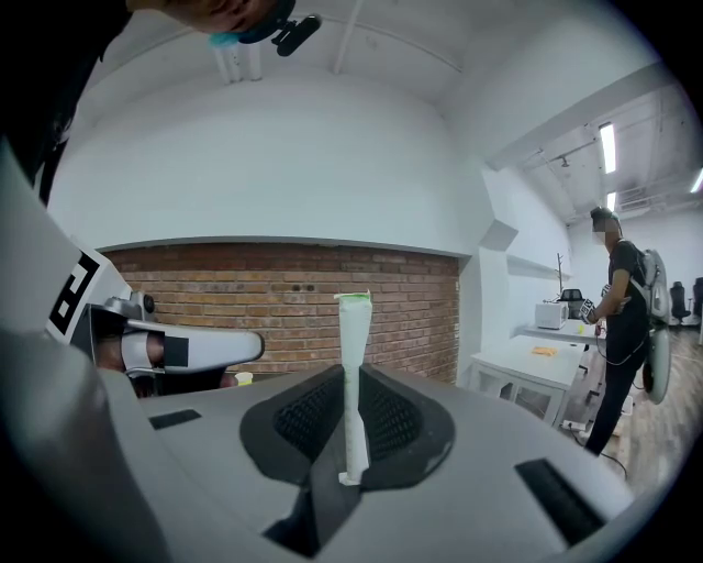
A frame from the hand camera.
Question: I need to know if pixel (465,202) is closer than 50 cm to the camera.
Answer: No.

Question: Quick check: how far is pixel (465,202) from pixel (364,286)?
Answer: 96.7 cm.

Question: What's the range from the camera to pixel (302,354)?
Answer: 80.2 cm.

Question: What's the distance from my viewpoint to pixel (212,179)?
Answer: 60.5 cm.

